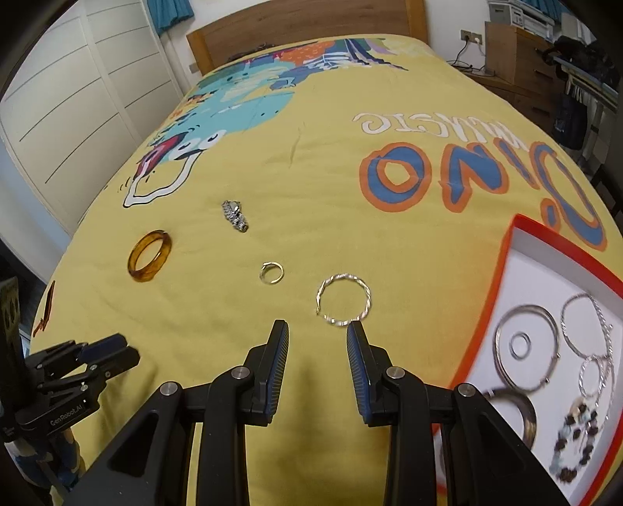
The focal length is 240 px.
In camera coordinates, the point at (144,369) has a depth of 17.6 centimetres.
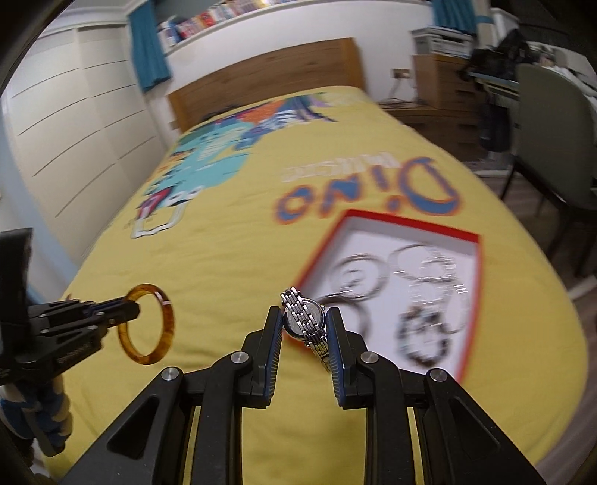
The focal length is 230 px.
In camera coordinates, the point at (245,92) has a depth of 141.6 centimetres.
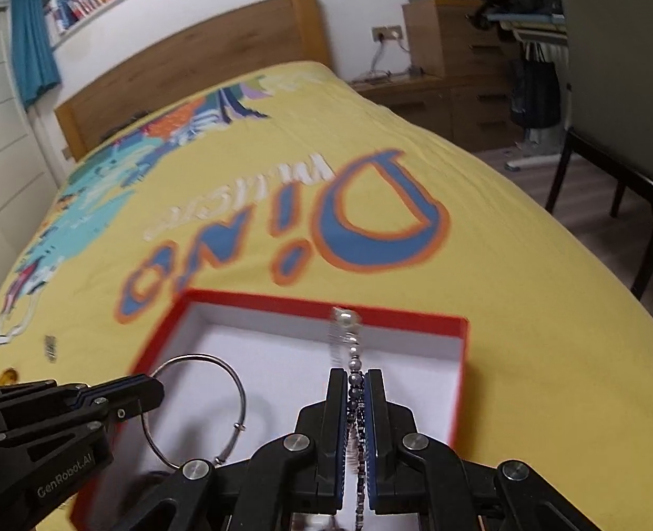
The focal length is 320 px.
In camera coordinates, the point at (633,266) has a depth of 70.5 centimetres.
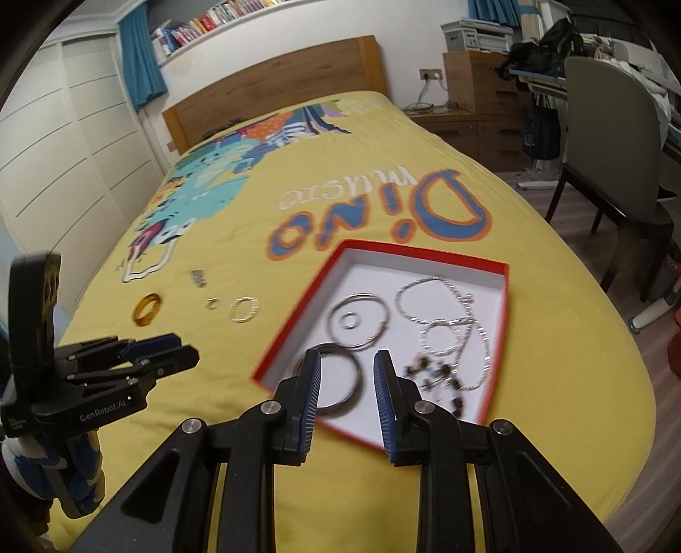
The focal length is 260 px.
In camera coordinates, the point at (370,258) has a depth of 32.8 centimetres.
